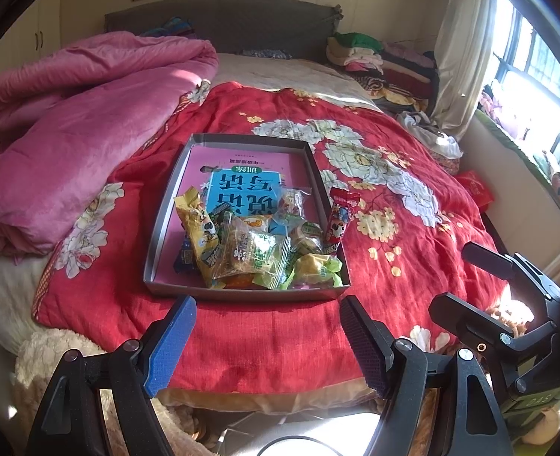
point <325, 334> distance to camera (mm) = 233
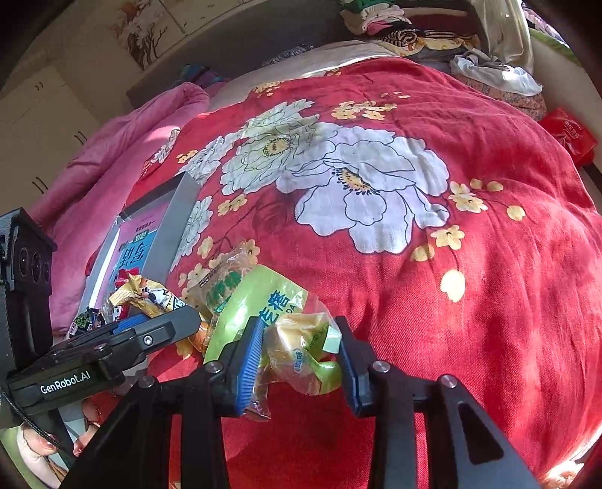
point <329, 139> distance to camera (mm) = 201
